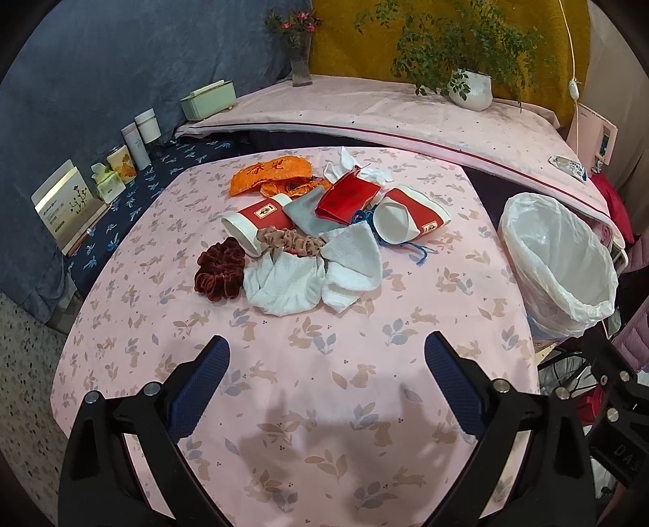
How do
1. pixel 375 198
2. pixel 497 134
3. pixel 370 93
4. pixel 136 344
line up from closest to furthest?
pixel 136 344 → pixel 375 198 → pixel 497 134 → pixel 370 93

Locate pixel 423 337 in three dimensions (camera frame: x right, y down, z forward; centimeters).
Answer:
(9.4, 7.1, 21.8)

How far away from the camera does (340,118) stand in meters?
0.507

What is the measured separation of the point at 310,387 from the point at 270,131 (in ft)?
2.070

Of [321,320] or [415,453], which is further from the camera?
[321,320]

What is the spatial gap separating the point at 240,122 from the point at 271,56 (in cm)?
66.7

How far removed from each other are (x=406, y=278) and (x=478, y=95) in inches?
28.85

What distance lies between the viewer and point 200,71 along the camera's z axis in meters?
0.703

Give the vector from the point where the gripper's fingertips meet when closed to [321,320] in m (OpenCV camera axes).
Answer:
(-0.004, 0.022, 0.113)

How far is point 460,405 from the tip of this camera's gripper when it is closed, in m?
0.079

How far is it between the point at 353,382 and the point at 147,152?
1.019m

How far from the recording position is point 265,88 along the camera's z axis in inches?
37.41

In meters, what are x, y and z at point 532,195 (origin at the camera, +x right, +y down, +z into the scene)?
(0.366, -0.120, 0.314)

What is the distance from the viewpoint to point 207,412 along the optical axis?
18.7 cm

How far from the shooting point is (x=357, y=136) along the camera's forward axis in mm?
494

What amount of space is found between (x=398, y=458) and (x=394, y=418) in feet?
0.122

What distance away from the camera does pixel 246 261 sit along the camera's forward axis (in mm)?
308

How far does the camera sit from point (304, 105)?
665 mm

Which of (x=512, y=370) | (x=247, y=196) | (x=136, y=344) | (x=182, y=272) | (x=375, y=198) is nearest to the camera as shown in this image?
(x=512, y=370)

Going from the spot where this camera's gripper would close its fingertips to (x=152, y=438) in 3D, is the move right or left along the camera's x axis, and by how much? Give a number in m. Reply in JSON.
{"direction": "left", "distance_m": 0.048}

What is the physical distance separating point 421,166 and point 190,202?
1.506 feet

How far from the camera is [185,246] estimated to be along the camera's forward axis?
0.345 metres

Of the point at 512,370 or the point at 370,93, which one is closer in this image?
the point at 512,370

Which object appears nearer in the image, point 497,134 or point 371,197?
point 371,197

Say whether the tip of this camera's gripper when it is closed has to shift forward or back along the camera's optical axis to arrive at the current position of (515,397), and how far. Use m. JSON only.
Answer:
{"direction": "back", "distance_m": 0.074}

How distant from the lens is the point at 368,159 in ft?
1.457

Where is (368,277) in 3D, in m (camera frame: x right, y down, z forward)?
(0.043, 0.014, 0.248)
